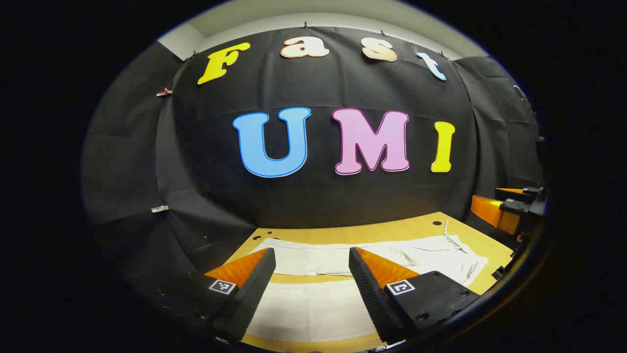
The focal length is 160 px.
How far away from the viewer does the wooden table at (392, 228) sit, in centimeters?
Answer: 69.0 centimetres.
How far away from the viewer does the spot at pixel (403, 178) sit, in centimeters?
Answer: 63.8 centimetres.
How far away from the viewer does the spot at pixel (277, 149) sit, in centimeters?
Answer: 60.4 centimetres.
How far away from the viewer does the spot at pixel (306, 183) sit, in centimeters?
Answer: 65.8 centimetres.
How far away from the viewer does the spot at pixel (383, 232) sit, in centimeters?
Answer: 67.2 centimetres.
